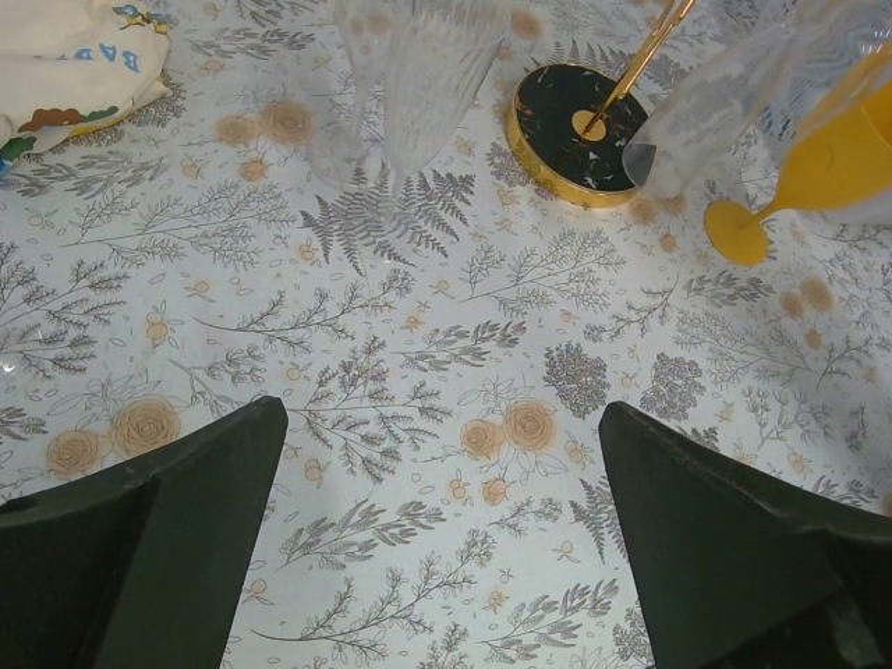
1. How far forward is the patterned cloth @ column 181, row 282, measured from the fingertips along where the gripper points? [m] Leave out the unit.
0.192
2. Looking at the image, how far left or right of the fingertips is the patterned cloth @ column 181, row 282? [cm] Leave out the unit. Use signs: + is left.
+18.2
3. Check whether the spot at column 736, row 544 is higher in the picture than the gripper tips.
no
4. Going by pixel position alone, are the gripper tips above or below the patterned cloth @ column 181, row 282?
below
